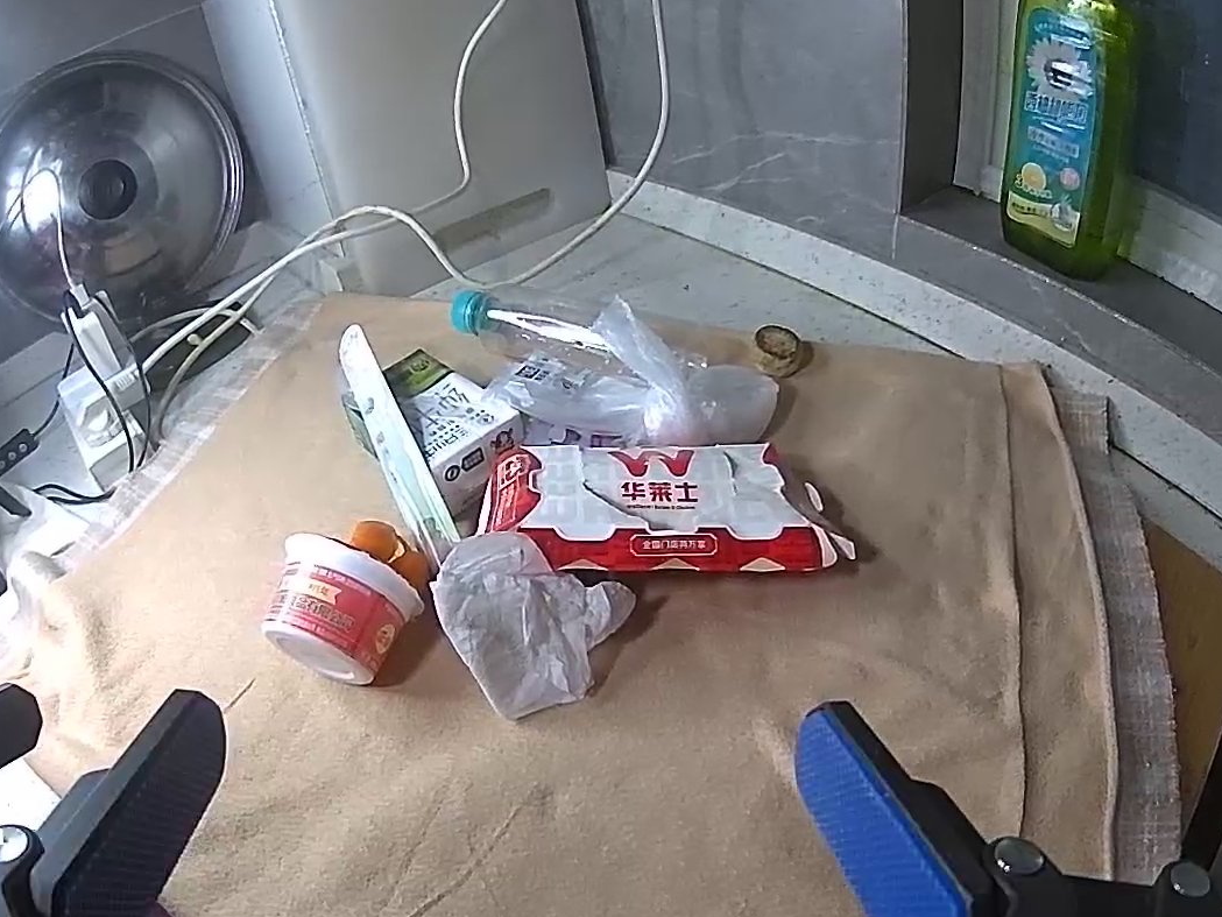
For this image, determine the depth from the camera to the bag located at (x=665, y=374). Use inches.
approximately 15.3 in
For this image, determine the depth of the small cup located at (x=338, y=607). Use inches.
approximately 12.0 in
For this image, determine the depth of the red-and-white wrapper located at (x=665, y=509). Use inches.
approximately 12.8 in
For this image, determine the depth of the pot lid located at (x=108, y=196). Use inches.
approximately 23.5 in
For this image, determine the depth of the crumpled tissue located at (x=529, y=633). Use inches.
approximately 11.4 in
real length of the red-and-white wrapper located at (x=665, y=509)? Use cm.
approximately 16.1 cm
